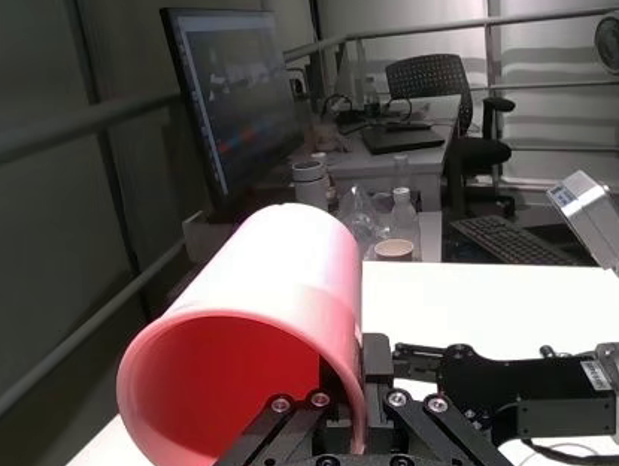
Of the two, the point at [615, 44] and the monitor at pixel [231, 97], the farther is the point at [615, 44].
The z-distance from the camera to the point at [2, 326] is 1.10 metres.
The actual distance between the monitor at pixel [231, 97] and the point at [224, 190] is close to 0.23 metres.
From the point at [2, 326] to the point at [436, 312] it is 0.83 metres.
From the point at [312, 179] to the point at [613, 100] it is 2.38 metres.
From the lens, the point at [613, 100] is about 2.92 metres away.
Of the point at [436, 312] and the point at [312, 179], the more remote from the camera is the point at [312, 179].
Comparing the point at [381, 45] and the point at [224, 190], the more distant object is the point at [381, 45].
